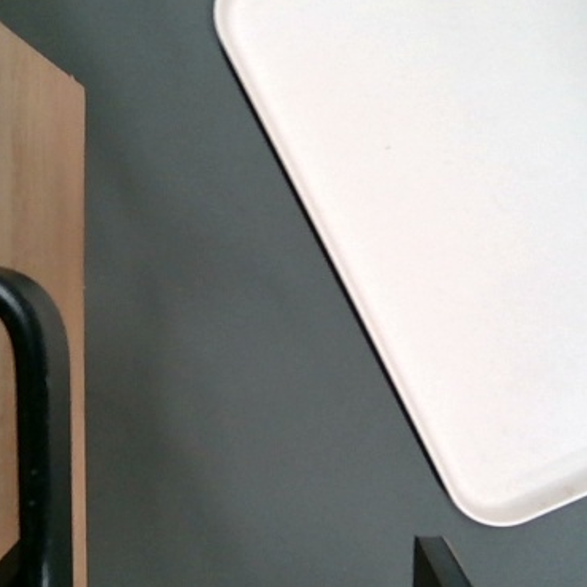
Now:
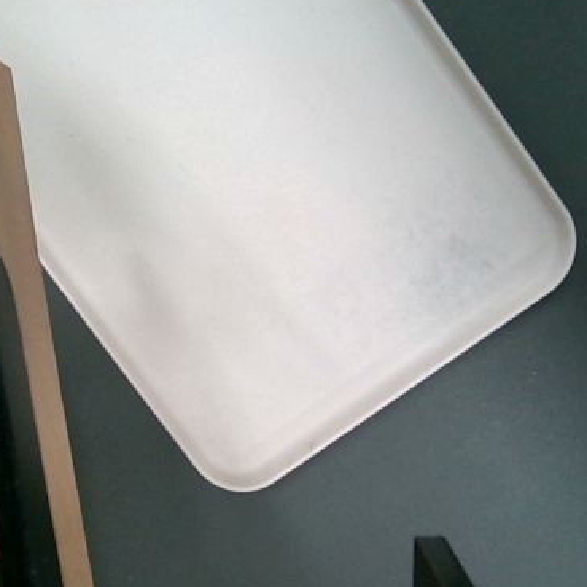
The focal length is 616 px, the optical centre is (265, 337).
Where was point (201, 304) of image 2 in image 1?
[485, 336]
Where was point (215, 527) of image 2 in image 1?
hidden
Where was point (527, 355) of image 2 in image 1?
out of view
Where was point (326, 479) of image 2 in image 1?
[571, 526]
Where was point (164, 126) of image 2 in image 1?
[486, 156]
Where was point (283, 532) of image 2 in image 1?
[516, 570]
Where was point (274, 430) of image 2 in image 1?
[530, 470]
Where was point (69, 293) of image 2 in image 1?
[353, 304]
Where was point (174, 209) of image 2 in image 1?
[478, 239]
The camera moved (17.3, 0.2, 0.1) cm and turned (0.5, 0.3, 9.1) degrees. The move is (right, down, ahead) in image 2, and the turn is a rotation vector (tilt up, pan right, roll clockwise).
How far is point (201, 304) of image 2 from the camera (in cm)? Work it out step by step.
In image 1: (485, 336)
Lens distortion: small
Corrected for the turn = (485, 336) rotated by (-0.5, -0.3, -9.1) degrees = (479, 307)
Parallax in x = 479 − 201 = 278 px
Pixels from centre = 479 − 265 = 214 px
Depth = (focal length × move right − pixels from centre × move ahead) / parallax = (616 × 17.3 − 214 × 0.1) / 278 = (10656.8 − 21.4) / 278 = 10635.4 / 278 = 38.3 cm
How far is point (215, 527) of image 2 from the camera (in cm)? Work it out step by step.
In image 1: hidden, so can't triangulate
Estimated depth ≈ 40.2 cm
